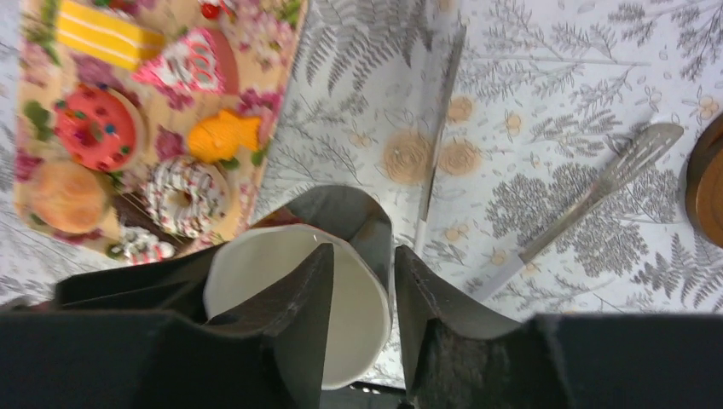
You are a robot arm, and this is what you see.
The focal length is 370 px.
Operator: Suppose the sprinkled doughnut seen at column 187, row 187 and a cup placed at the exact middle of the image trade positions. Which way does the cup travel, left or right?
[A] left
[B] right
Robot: A
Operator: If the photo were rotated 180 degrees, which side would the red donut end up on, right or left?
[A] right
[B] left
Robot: A
